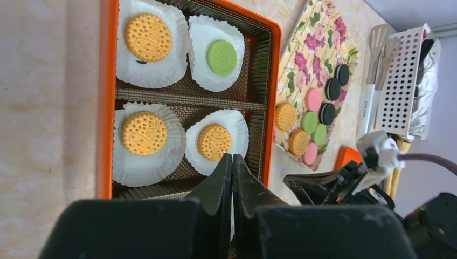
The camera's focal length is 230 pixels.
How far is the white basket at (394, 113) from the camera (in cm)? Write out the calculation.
Actual size ≈ 27.7 cm
Opposite edges: (400, 135), (418, 27)
Size in pixels = √((418 - 400)² + (135 - 27)²) = 109 px
Distance = focal length · actual size / size in pixels = 230 · 27.7 / 109 = 58.4 cm
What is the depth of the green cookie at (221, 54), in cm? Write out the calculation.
Actual size ≈ 4.4 cm
Opposite edges: (221, 40), (221, 75)
Size in pixels = 75 - 40 = 35 px
Distance = focal length · actual size / size in pixels = 230 · 4.4 / 35 = 28.9 cm
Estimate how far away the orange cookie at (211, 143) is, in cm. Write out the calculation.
Actual size ≈ 4.8 cm
Opposite edges: (201, 154), (226, 129)
Size in pixels = √((226 - 201)² + (154 - 129)²) = 35 px
Distance = focal length · actual size / size in pixels = 230 · 4.8 / 35 = 31.5 cm
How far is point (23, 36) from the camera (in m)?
0.195
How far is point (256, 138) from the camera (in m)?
0.329
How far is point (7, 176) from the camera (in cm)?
19.8
